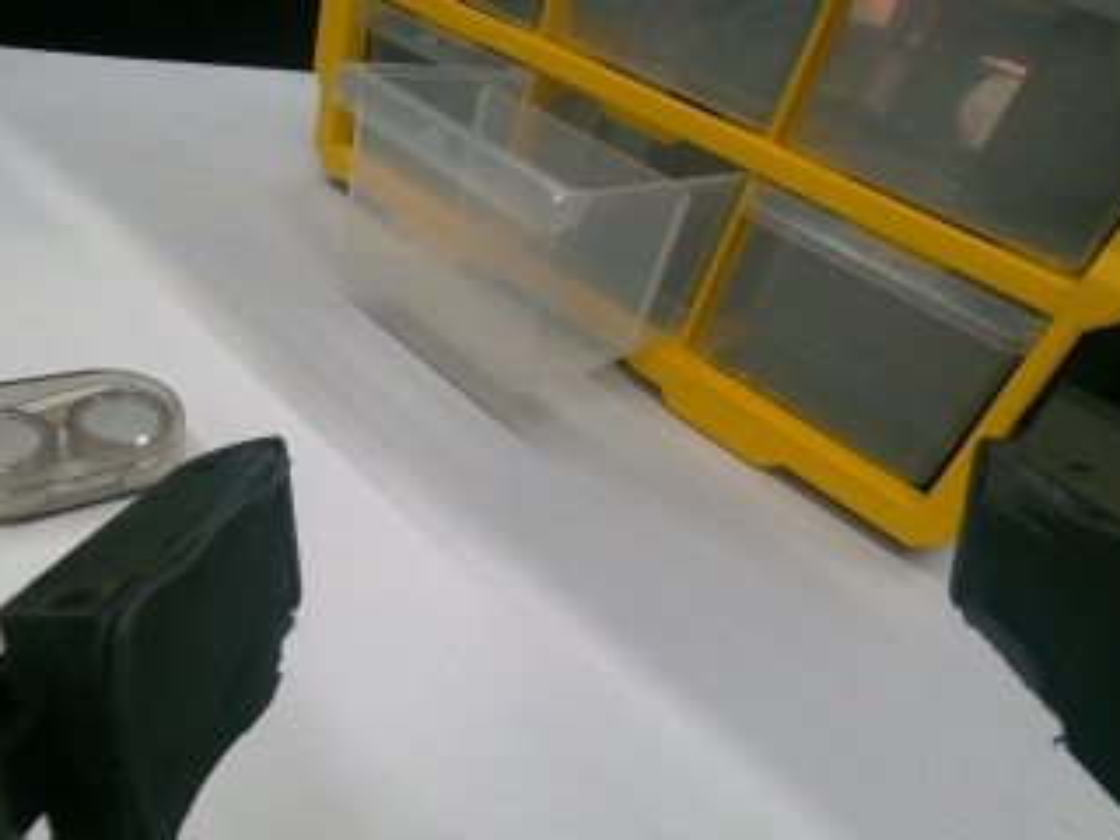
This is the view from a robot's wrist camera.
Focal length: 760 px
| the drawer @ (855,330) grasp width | 0.078 m |
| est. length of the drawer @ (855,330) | 0.110 m |
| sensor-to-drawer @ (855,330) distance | 0.295 m |
